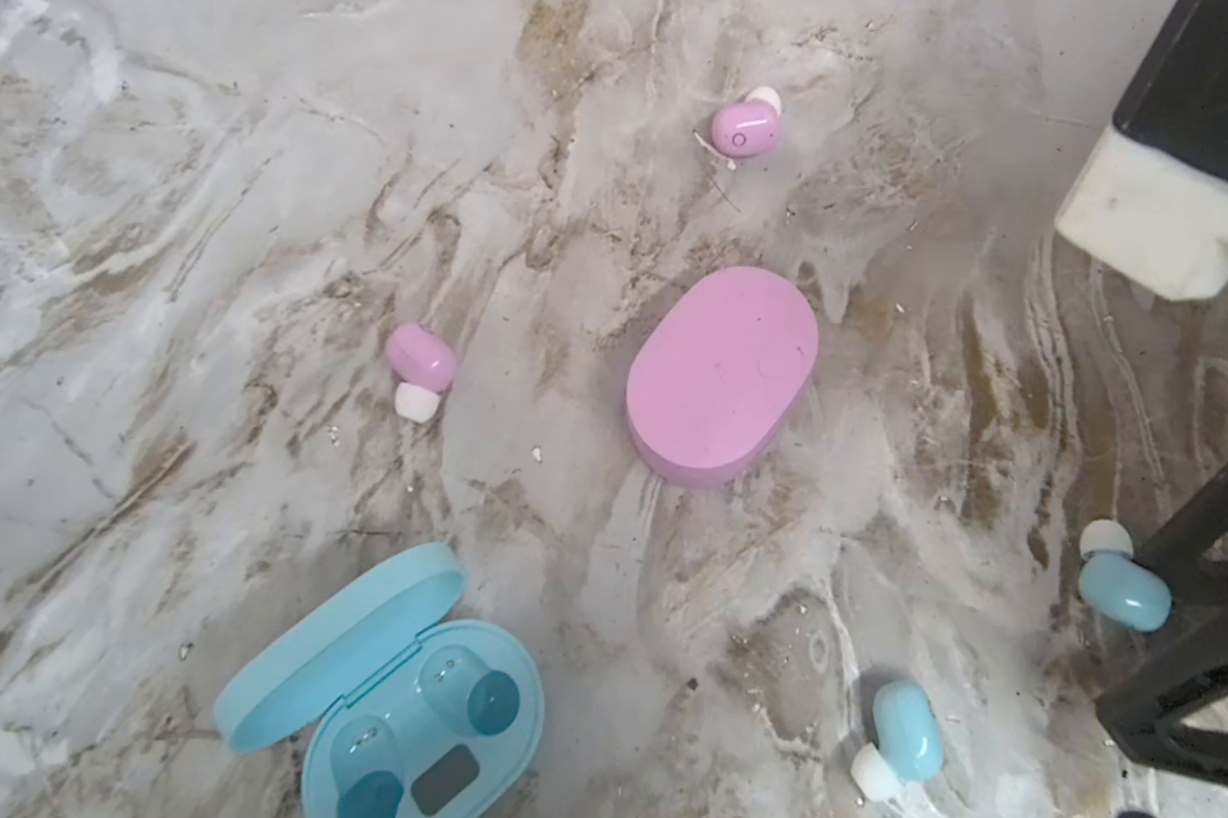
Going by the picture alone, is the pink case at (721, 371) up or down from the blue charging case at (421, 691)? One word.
up

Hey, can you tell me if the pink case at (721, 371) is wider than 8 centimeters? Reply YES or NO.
NO

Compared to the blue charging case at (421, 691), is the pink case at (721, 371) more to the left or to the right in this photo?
right

